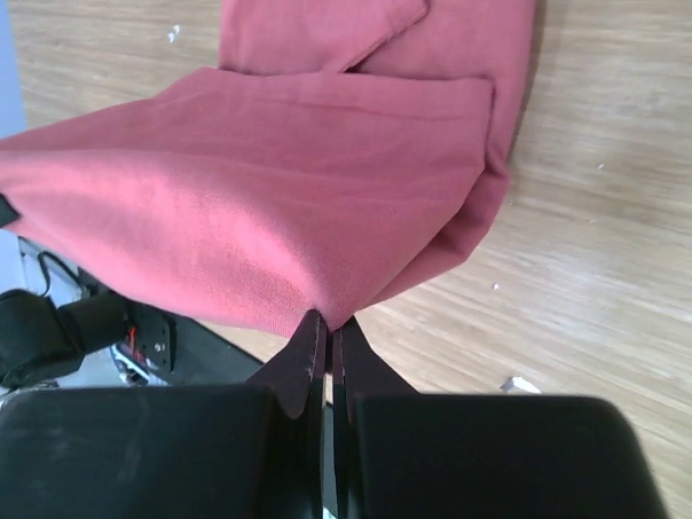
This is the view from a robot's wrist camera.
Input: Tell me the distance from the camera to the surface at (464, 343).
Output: Approx. 280 millimetres
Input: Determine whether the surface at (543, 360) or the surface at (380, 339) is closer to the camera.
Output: The surface at (543, 360)
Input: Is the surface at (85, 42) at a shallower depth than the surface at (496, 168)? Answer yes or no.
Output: No
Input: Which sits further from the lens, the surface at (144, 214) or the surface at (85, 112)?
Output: The surface at (85, 112)
